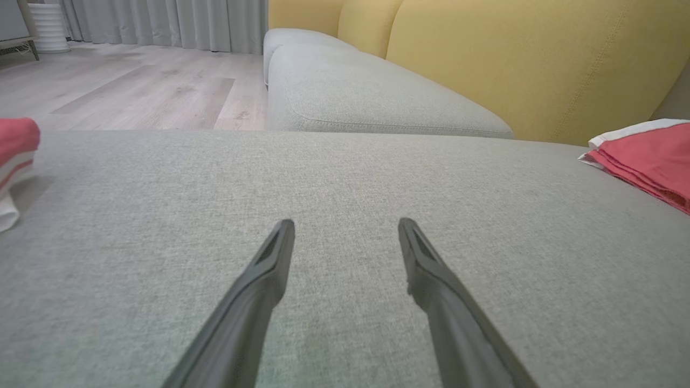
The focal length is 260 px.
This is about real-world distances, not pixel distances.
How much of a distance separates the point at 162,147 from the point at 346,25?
7.606ft

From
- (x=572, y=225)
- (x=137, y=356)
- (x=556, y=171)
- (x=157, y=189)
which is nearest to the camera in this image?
(x=137, y=356)

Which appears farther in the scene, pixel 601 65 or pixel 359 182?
pixel 601 65

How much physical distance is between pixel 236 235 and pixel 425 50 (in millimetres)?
1199

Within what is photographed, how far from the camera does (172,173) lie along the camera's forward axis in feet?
0.615

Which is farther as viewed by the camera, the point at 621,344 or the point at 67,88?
the point at 67,88

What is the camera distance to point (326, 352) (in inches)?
4.06

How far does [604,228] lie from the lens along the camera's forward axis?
200 millimetres

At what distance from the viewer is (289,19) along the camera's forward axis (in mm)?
2246

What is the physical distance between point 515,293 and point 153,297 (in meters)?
0.174

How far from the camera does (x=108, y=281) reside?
0.113m

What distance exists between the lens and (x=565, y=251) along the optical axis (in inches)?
6.66

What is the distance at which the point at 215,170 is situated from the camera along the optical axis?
7.81 inches

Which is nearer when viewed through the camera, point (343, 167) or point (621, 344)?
point (621, 344)

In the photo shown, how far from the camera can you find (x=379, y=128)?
1.666 feet

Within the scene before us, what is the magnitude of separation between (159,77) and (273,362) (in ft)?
7.482

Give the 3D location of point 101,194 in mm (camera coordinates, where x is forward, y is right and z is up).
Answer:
(160, -153, 7)

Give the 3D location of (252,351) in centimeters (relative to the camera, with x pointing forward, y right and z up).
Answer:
(6.5, -2.3, -3.6)

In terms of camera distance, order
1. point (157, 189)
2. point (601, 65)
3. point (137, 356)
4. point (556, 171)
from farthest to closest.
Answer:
point (601, 65), point (556, 171), point (157, 189), point (137, 356)

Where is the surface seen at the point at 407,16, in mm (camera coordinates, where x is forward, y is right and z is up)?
(1218, 294, 891)

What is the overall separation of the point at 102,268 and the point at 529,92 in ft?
2.703

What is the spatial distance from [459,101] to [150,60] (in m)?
2.603

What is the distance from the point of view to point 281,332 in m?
0.106
